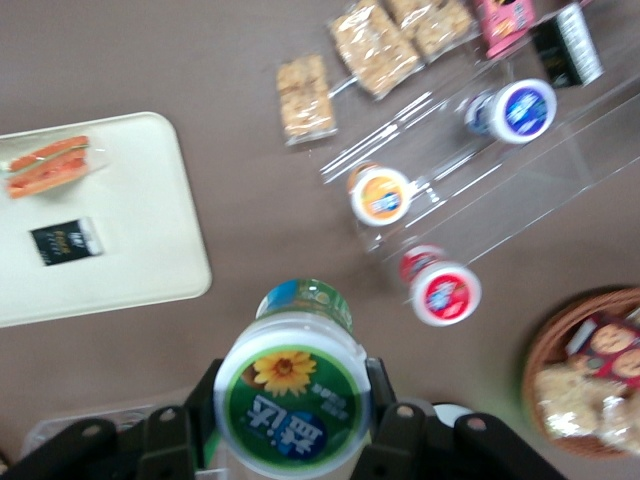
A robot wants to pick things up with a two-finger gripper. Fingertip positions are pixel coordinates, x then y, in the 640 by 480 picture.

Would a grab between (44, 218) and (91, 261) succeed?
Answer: Yes

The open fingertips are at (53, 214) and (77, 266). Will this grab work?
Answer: Yes

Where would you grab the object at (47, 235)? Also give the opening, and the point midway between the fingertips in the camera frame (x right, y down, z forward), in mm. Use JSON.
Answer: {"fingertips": [[60, 214], [80, 264]], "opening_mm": 75, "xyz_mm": [-361, -1, 543]}

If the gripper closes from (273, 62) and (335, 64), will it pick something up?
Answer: No

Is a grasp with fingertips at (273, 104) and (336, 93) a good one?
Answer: Yes

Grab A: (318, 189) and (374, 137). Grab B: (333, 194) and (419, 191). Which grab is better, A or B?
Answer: B

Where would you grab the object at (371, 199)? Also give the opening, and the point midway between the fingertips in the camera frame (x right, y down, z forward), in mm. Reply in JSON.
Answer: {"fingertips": [[351, 219], [403, 165]], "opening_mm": 77, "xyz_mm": [54, -50, 400]}

